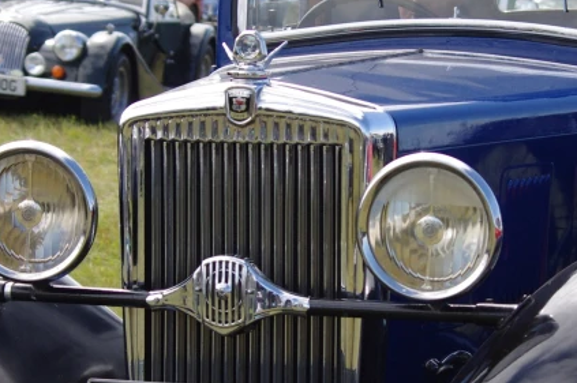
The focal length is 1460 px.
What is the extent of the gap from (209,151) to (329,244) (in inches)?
13.0

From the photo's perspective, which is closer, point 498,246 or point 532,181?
point 498,246

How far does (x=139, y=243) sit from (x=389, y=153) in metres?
0.60

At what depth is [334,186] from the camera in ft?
10.1

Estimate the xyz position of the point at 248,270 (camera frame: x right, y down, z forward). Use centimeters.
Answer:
(-8, 17, 310)

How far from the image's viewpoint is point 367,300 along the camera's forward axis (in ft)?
10.0

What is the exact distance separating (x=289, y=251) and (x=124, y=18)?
9.57 meters

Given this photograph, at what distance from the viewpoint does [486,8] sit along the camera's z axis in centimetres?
409

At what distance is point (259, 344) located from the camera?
3.16m

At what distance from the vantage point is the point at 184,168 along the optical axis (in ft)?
10.5

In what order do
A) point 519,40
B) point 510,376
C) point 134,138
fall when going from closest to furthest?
point 510,376 < point 134,138 < point 519,40

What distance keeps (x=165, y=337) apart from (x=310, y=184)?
0.49 m

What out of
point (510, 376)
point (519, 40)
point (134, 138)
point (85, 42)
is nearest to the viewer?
point (510, 376)

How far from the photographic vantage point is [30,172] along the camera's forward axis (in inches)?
127

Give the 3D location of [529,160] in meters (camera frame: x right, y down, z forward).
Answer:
(0.57, -0.07, 3.45)

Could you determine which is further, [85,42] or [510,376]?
[85,42]

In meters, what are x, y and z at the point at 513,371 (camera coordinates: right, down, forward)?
(0.43, 0.34, 2.75)

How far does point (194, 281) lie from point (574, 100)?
1.10 metres

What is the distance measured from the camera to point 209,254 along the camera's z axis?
3.19 m

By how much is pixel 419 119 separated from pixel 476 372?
621 mm

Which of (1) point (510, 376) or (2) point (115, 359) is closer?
(1) point (510, 376)

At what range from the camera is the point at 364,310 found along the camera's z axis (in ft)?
9.71

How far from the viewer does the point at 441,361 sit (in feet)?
10.9
